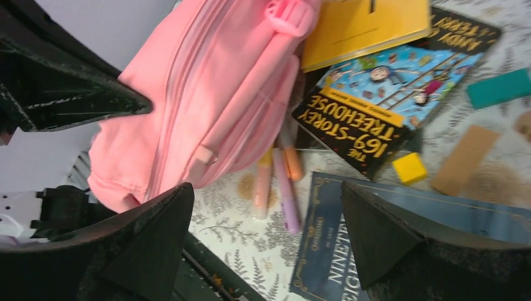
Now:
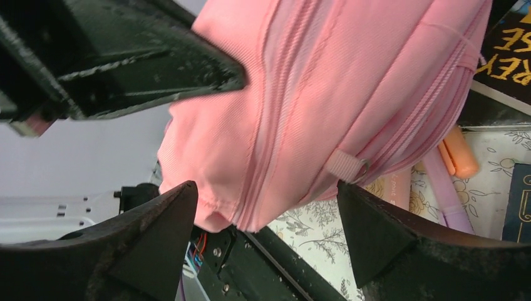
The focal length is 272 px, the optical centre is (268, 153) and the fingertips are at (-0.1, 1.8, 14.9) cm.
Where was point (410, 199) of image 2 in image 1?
[268, 194]
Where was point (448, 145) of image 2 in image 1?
[288, 159]
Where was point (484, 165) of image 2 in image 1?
[307, 173]
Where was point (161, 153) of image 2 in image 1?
[92, 152]
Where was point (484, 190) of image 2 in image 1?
[306, 188]
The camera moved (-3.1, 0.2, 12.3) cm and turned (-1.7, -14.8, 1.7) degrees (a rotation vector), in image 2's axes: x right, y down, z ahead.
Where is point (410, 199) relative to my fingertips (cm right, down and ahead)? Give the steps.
Match in image 1: (268, 194)
Lens distortion: small
Corrected for the turn = (268, 194) rotated by (1.7, 14.8, -1.7) degrees = (341, 186)
Disparity in x = 341 - 410 = -69 px
Pixels from centre = 341 - 268 = 73 px
Depth = (focal length * move right - pixels from centre * move ahead) / disparity = (272 * (-3.1) - 73 * 12.3) / (-69) = (-843.2 - 897.9) / (-69) = -1741.1 / (-69) = 25.2 cm
Right of the camera = (x - centre x) * depth / focal length = (410 - 268) * 25.2 / 272 = 13.2 cm
Down from the camera = (y - centre y) * depth / focal length = (199 - 153) * 25.2 / 272 = 4.3 cm
Offset = (right, down, depth) - fingertips = (13.2, 4.3, 25.2) - (-0.1, 1.8, 14.9) = (13.3, 2.5, 10.3) cm
Between the fingers? no
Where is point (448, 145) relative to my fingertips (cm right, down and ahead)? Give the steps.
Match in image 1: (288, 159)
Lens distortion: small
Corrected for the turn = (288, 159) rotated by (1.7, 14.8, -1.7) degrees = (362, 149)
Disparity in x = 362 - 448 = -86 px
Pixels from centre = 362 - 268 = 94 px
Depth = (focal length * move right - pixels from centre * move ahead) / disparity = (272 * (-3.1) - 94 * 12.3) / (-86) = (-843.2 - 1156.2) / (-86) = -1999.4 / (-86) = 23.2 cm
Right of the camera: about 15.6 cm
Down from the camera: about -0.7 cm
Offset = (right, down, depth) - fingertips = (15.6, -0.7, 23.2) - (-0.1, 1.8, 14.9) = (15.7, -2.5, 8.3) cm
Between the fingers? no
